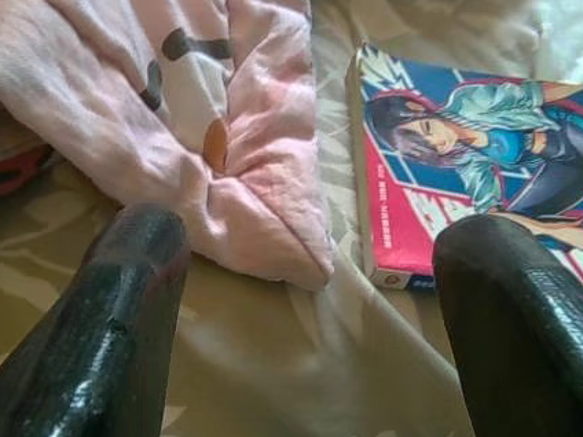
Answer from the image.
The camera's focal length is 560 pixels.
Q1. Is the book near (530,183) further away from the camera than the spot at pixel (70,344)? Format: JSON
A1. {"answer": true}

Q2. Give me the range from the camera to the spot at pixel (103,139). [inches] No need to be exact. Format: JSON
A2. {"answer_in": 8}

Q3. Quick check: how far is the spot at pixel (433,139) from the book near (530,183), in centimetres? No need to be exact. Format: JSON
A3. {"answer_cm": 6}

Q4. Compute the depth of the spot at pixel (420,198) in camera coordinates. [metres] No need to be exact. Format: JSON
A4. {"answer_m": 0.28}

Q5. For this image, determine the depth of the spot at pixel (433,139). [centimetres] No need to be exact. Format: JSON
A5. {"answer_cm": 31}

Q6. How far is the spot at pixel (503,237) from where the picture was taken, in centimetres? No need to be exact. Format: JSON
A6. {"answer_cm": 9}

